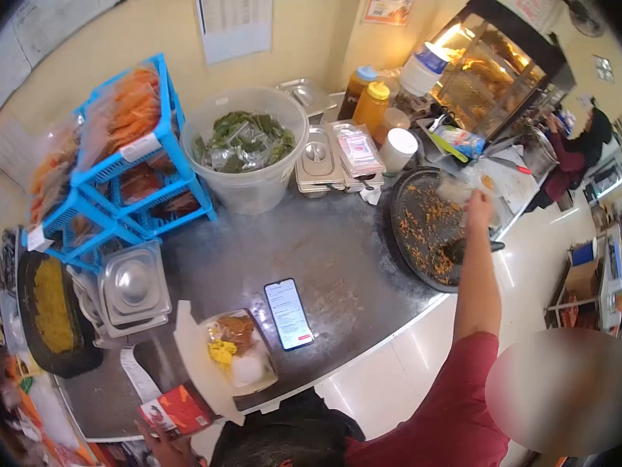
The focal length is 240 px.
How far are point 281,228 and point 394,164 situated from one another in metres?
0.359

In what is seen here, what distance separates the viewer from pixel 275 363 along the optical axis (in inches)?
19.00

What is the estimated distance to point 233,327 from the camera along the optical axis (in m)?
0.492

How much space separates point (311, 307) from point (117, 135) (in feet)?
1.772

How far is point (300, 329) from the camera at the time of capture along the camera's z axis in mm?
529

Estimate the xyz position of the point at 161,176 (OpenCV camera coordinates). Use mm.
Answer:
(-329, -126, 442)

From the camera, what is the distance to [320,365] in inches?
20.11

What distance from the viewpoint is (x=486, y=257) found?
367 mm

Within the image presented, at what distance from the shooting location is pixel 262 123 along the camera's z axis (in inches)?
20.55

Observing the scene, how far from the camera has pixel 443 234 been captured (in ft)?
2.047

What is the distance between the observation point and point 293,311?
1.784 feet

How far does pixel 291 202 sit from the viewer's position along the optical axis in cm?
64.8

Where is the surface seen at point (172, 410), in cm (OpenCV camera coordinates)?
(-31.2, 40.0, 36.0)

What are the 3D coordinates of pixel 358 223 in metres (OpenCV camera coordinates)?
(0.131, -0.027, 0.649)
